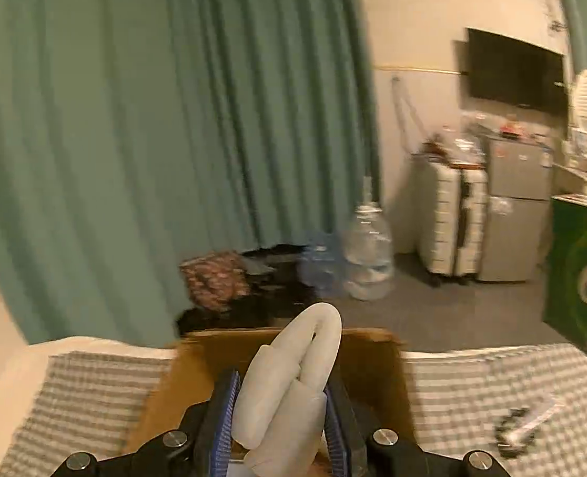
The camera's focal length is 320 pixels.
Guess how far point (402, 167) is from the lens. Answer in m. Round it. Answer in JSON.
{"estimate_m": 1.8}
Is an open carton visible? Answer in JSON.
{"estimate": true}
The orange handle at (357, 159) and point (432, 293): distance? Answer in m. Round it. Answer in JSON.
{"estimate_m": null}
